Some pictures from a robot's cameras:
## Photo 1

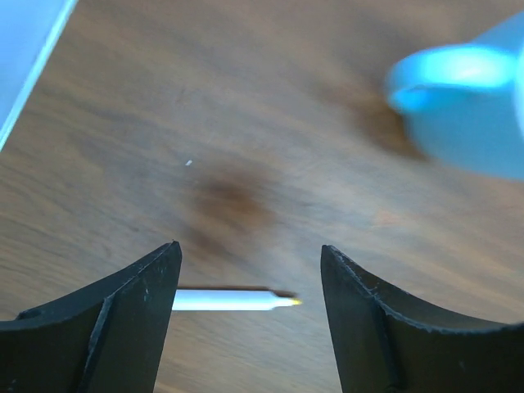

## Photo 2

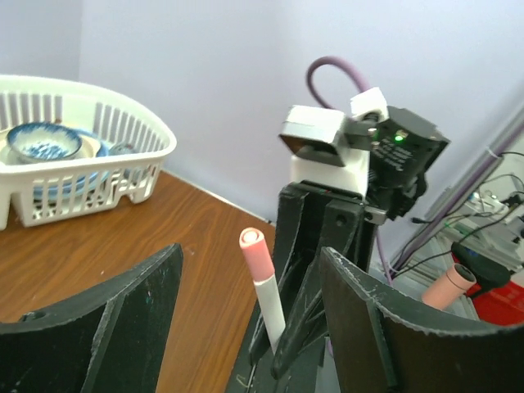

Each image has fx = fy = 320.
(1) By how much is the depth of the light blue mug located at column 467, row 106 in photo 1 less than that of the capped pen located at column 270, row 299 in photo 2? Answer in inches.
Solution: 1.7 inches.
